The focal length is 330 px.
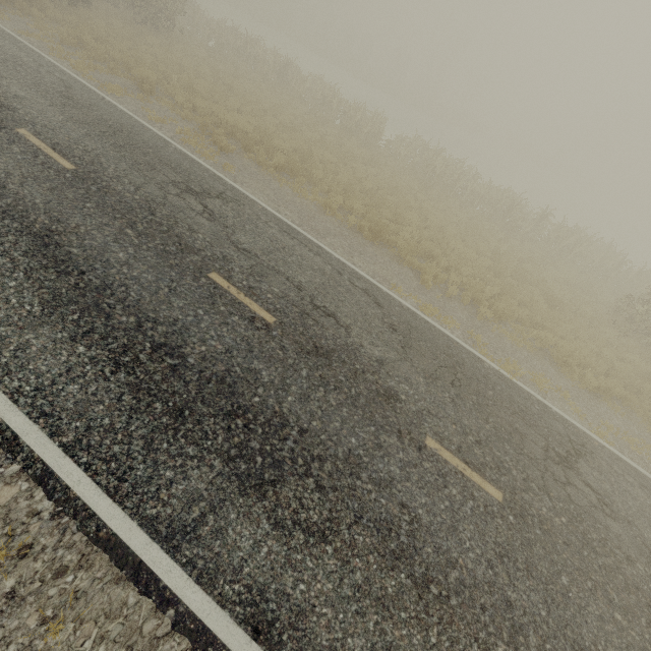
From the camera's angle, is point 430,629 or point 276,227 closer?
point 430,629

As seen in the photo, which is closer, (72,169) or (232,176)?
(72,169)

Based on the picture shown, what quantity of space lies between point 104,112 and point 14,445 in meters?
10.2

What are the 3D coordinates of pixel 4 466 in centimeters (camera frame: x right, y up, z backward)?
(-352, -154, -357)

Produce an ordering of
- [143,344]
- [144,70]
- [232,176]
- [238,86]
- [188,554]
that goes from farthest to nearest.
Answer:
[238,86] > [144,70] > [232,176] > [143,344] > [188,554]

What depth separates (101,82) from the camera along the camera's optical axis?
1102 cm

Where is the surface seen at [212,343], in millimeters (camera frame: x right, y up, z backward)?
(-1877, -295, -5387)

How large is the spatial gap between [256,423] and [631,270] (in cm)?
2222

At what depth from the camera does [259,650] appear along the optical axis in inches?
127

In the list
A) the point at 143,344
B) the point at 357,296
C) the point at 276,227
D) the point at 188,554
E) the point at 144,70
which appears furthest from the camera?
the point at 144,70

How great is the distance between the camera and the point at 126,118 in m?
9.95

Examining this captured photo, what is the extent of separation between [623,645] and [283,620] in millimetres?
4864

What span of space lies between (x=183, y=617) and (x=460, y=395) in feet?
18.9

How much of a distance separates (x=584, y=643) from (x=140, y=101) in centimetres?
1752

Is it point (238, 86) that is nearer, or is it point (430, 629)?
point (430, 629)

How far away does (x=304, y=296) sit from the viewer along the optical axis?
7.13m

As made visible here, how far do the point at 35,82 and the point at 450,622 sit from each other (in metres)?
15.2

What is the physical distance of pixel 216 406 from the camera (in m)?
4.70

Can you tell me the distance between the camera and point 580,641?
433cm

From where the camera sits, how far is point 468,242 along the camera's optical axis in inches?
558

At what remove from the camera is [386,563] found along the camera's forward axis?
4.13 metres

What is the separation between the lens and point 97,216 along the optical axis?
21.0ft

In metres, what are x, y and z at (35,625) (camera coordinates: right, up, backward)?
(-2.62, -2.70, -2.93)
